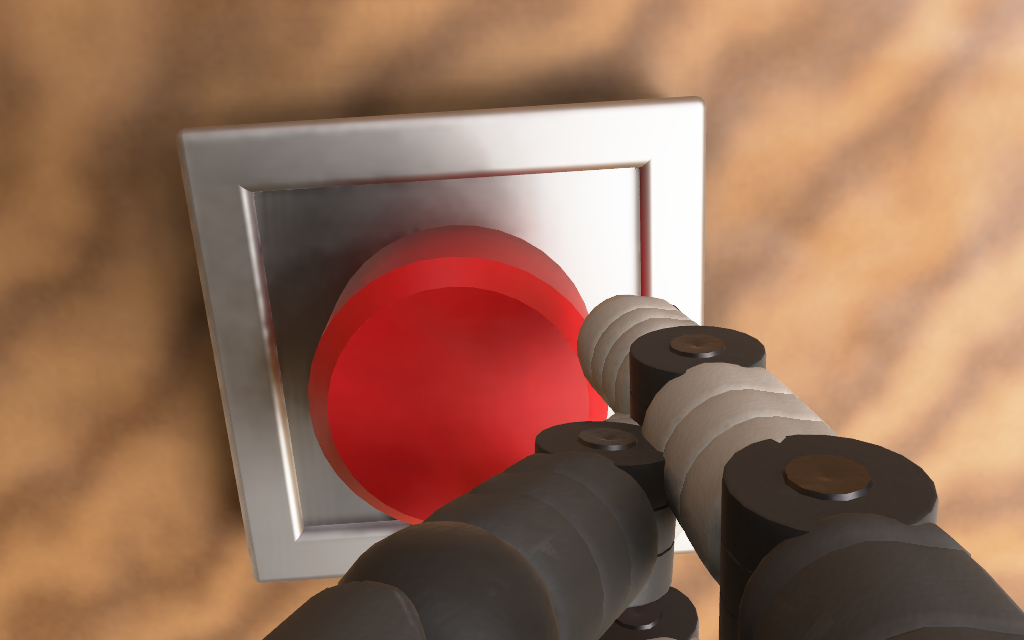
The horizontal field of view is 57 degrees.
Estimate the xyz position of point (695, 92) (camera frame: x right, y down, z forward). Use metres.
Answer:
(0.036, -0.044, 0.181)

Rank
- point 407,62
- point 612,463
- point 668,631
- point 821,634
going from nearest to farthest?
point 821,634 → point 612,463 → point 668,631 → point 407,62

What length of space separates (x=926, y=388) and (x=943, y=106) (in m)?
0.06

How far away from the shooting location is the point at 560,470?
93 mm

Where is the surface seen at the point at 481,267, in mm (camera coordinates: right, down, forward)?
(-5, -9, 153)

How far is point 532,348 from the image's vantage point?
0.15m

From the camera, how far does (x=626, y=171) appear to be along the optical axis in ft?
0.56

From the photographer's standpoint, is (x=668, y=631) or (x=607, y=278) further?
(x=607, y=278)

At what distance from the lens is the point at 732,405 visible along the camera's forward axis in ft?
0.31

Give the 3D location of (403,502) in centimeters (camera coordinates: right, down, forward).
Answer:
(-1.9, 3.2, 16.3)

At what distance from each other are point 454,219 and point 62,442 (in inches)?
3.97

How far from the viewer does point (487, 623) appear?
0.225 feet

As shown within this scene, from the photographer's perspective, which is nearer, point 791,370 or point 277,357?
point 277,357

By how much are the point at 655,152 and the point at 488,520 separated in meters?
0.10

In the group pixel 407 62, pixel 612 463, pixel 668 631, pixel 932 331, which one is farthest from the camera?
pixel 932 331

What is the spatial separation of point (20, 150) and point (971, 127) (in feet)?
0.61

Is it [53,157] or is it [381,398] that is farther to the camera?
[53,157]

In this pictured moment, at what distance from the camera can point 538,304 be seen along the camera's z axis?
0.15 meters

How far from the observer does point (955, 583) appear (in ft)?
0.21

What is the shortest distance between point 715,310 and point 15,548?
16.3 cm

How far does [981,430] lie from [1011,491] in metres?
0.02

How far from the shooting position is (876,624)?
6.2 cm

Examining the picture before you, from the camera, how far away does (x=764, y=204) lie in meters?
0.19
